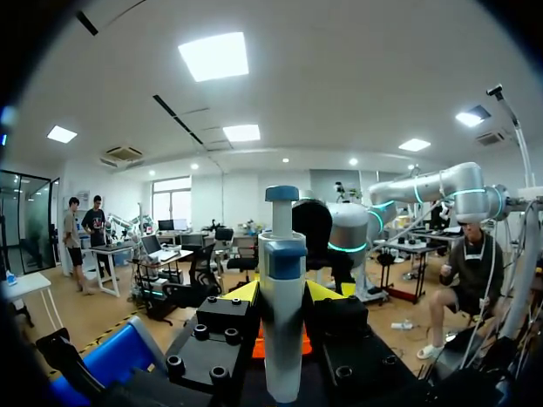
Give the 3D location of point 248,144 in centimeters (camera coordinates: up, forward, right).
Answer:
(123.3, 369.7, -47.6)

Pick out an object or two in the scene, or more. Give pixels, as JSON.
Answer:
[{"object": "pipette", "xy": [281, 326]}]

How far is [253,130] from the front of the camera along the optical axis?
2.974 metres

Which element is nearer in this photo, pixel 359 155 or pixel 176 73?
pixel 176 73

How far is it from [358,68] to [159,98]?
7.514 ft

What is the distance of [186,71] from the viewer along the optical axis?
138.1 cm

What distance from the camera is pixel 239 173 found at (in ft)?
17.754

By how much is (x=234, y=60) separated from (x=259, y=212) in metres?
4.290

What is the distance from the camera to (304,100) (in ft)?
7.170

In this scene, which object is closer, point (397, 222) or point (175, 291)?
point (175, 291)

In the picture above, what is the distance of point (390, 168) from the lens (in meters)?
5.156

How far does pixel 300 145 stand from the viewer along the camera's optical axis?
3859mm

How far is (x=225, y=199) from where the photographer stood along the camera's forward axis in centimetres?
531.9

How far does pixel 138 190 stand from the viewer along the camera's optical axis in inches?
195.32

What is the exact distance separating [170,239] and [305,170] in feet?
15.023

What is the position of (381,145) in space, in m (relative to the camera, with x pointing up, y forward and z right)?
(1.351, 3.489, 2.442)

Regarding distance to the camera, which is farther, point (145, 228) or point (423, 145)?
point (423, 145)

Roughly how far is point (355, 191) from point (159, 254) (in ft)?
8.569
